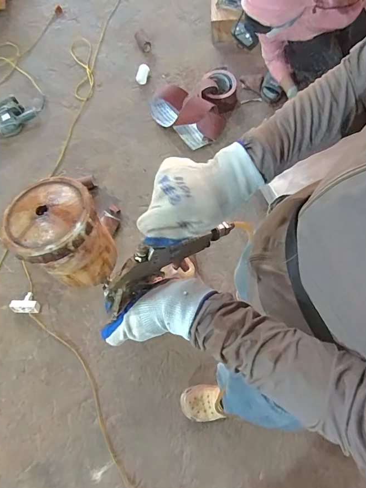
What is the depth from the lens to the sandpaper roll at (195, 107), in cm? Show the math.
Opposite edges: (152, 117), (237, 88)
True span parallel to the image plane: about 43.8 cm
Span in the image = sqrt((237 - 152)^2 + (117 - 88)^2) = 90 px
Focal length: about 340 px
Depth = focal length * true span / span in the image = 340 * 43.8 / 90 = 165.5 cm
